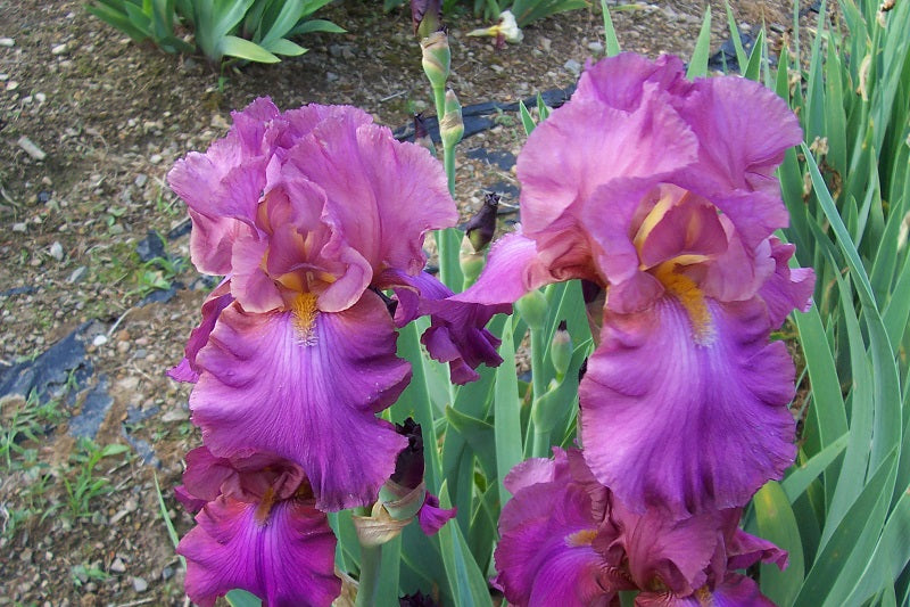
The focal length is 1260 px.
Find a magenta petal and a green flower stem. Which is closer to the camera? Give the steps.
Magenta petal: pixel (306, 395), depth ≈ 39.0 cm
Green flower stem: pixel (538, 393), depth ≈ 50.3 cm
Compare the depths: 39.0 < 50.3
Answer: magenta petal
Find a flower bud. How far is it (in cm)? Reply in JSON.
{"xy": [452, 122], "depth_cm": 58.4}
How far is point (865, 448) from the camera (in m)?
0.509
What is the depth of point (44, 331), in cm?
86.5
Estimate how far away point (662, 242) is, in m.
0.394
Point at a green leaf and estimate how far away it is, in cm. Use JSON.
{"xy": [507, 413], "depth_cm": 54.1}
